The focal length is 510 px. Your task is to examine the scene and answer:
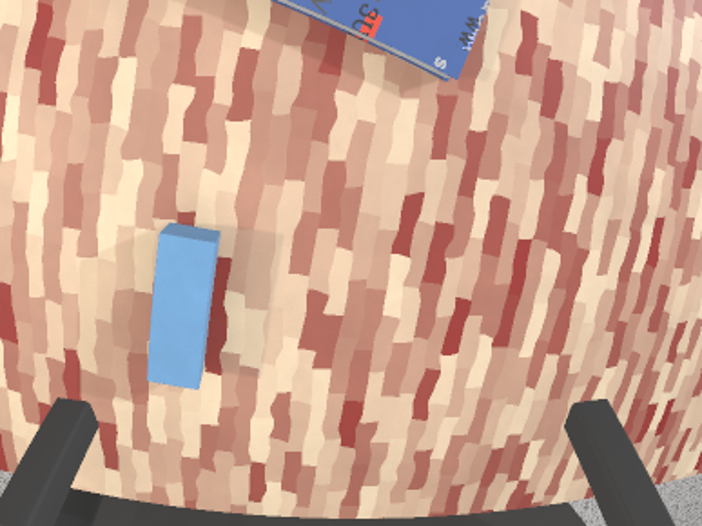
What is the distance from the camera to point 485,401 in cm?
37.2

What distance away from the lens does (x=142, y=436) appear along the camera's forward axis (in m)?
0.337

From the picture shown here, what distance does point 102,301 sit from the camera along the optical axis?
30.6cm

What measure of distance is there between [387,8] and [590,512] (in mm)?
2055

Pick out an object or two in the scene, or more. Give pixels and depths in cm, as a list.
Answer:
- block (182, 305): 28.3 cm

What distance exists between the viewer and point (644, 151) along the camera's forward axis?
1.111ft

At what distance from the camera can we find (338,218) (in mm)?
316

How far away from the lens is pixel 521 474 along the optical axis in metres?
0.402

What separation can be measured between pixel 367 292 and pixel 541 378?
163 millimetres

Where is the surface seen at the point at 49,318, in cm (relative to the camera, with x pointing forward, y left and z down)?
(30.3, 20.4, 4.2)

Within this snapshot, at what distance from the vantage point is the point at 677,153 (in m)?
0.345

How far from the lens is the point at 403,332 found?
0.344 m

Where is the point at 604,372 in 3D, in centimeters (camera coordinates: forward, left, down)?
(38.7, -21.3, 9.7)
